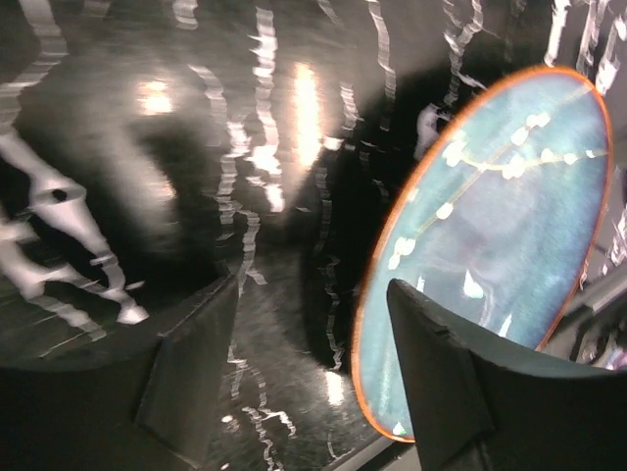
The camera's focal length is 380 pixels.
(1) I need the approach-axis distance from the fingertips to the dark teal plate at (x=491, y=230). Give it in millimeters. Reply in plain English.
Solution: In the gripper's forward direction, the gap from the tips to the dark teal plate at (x=491, y=230) measures 71 millimeters.
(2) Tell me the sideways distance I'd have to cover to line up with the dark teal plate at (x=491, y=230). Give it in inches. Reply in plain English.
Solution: Lining my fingers up with the dark teal plate at (x=491, y=230) takes a sideways move of 4.2 inches to the right.
